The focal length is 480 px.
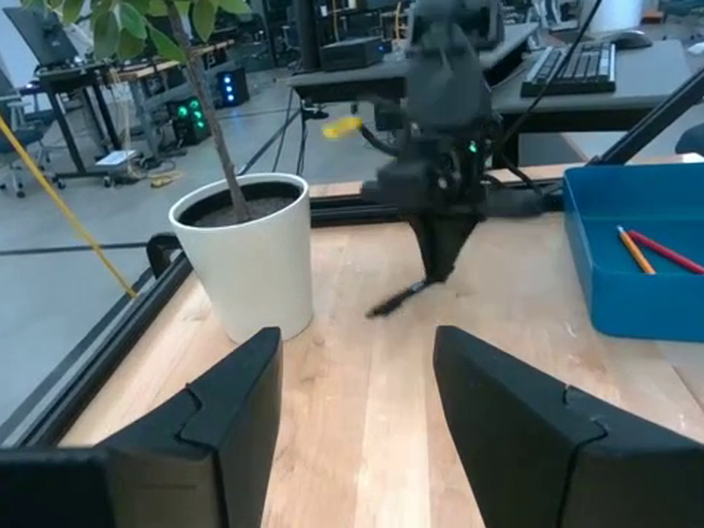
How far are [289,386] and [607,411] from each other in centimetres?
36.2

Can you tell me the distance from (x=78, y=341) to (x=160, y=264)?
1.69 metres

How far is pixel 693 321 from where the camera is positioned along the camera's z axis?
389 millimetres

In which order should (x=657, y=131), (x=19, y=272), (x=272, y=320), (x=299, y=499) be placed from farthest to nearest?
1. (x=19, y=272)
2. (x=657, y=131)
3. (x=272, y=320)
4. (x=299, y=499)

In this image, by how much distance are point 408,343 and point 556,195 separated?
334mm

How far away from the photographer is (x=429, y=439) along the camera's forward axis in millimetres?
346

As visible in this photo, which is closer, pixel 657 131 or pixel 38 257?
pixel 657 131

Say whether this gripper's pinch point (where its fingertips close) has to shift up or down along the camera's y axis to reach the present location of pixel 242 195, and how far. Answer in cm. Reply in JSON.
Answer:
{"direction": "up", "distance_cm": 8.3}

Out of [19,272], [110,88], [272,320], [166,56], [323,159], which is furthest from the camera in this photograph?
[110,88]

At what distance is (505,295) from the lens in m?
0.49

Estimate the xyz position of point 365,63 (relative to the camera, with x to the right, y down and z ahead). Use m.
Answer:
(0.028, -0.437, 1.044)

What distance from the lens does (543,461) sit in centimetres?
6.7

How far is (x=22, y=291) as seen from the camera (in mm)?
2492

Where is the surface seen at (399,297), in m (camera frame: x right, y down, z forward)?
(0.049, 0.035, 0.506)

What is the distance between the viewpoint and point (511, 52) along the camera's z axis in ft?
3.77

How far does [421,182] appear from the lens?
399mm

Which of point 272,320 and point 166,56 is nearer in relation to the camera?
point 166,56

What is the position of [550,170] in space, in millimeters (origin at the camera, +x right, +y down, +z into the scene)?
(298, -140, 737)

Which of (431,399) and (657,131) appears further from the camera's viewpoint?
(657,131)

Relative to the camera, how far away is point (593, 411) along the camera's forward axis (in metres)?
0.07

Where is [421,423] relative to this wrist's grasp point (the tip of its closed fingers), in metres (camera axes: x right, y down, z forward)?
(0.049, 0.100, 0.250)

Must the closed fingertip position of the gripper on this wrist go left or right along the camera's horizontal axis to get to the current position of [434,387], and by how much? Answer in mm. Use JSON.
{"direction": "right", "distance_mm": 64}

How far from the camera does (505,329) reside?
17.53 inches

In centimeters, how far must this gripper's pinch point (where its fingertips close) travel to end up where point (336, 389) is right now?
30.4

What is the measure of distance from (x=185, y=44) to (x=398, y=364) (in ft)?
1.03

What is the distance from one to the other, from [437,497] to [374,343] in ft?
0.54

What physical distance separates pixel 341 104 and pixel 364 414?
33.61 inches
